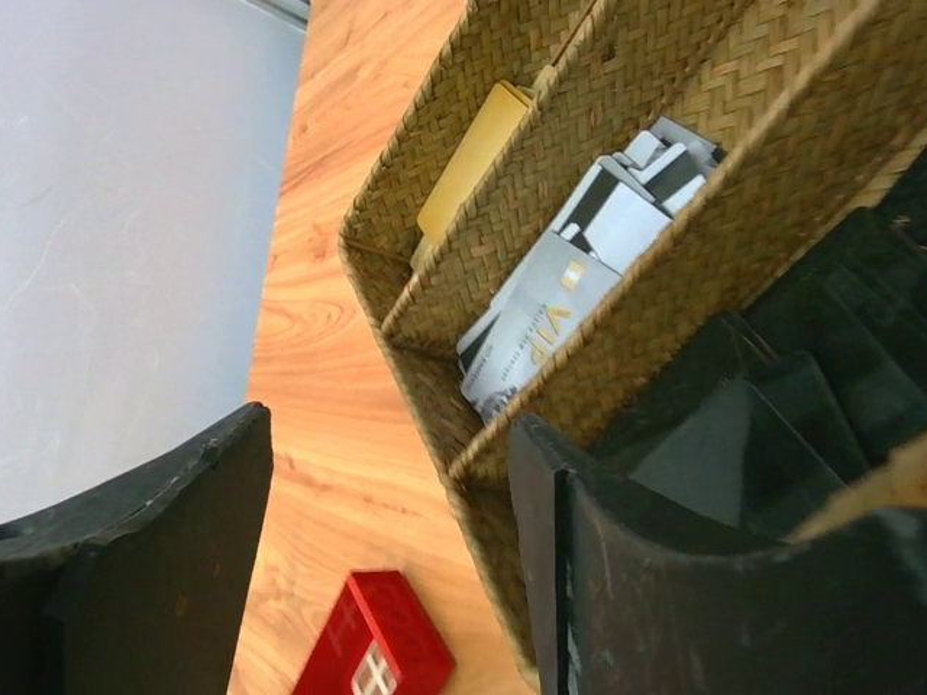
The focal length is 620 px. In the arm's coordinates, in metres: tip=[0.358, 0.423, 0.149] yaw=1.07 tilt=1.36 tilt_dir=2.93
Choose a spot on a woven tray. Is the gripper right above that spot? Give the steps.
Woven tray: pixel (733, 174)
Going straight down, the gripper lands at: (672, 461)
Error right in the image ≈ 0.057 m
Error up in the image ≈ 0.068 m
Image right, in the arm's axes = (cos(yaw), sin(yaw)) = (cos(1.07), sin(1.07)) = (0.480, 0.877)
Image up, in the arm's axes = (-sin(yaw), cos(yaw)) = (-0.877, 0.480)
Move = error right × image right + error up × image up = 0.057 × (0.480, 0.877) + 0.068 × (-0.877, 0.480) = (-0.032, 0.083) m
Target = tip + move = (0.358, 0.423) + (-0.032, 0.083) = (0.326, 0.506) m
Distance to move = √((-0.032)² + 0.083²) = 0.089 m
Lined up (within 0.02 m)? 0.089 ≥ 0.02, so no
